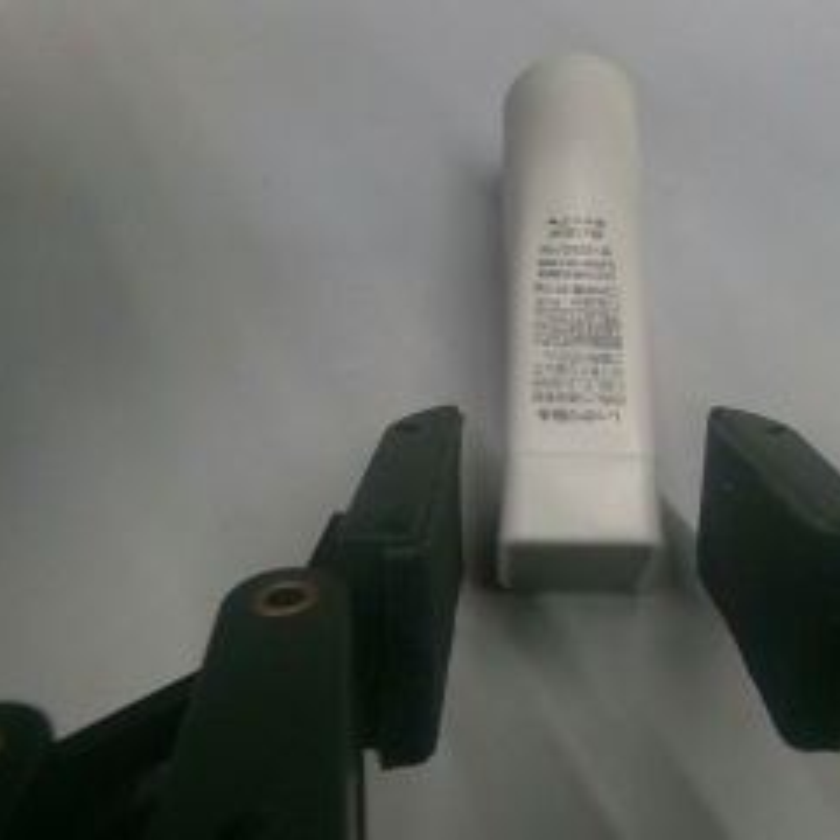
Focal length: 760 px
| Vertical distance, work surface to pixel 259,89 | 0.0 cm. |
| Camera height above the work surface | 10.3 cm. |
